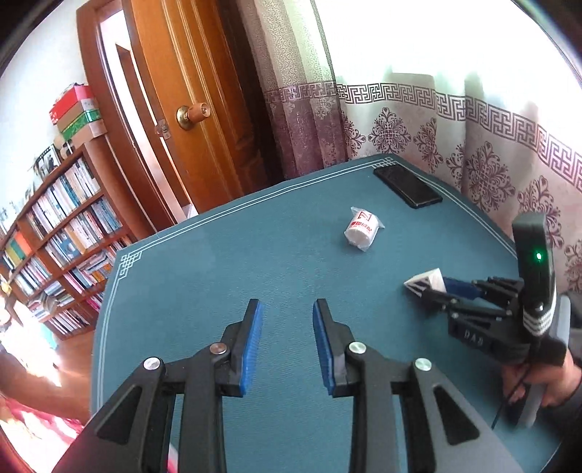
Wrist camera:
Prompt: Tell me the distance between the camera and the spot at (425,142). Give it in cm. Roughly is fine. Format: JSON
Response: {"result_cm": 41}

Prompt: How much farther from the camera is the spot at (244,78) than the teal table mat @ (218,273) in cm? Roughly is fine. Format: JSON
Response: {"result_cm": 37}

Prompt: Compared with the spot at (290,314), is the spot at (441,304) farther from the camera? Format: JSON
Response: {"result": false}

